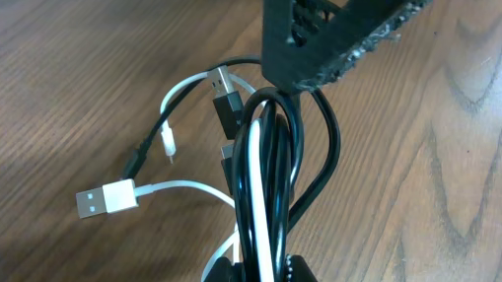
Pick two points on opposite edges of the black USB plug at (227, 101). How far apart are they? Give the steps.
Actual size ≈ 1.2 cm
Endpoints: (215, 106), (239, 98)
Size in pixels = √((239 − 215)² + (106 − 98)²) = 25 px
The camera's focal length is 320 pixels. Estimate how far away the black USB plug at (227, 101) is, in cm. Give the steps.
Distance from the camera = focal length × actual size ÷ size in pixels = 320 × 1.2 ÷ 25 = 15.4 cm
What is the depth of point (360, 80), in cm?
31.3
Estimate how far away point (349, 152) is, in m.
0.275
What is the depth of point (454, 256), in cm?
24.1
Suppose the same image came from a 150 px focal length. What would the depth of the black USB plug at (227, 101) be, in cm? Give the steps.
Distance from the camera = focal length × actual size ÷ size in pixels = 150 × 1.2 ÷ 25 = 7.2 cm
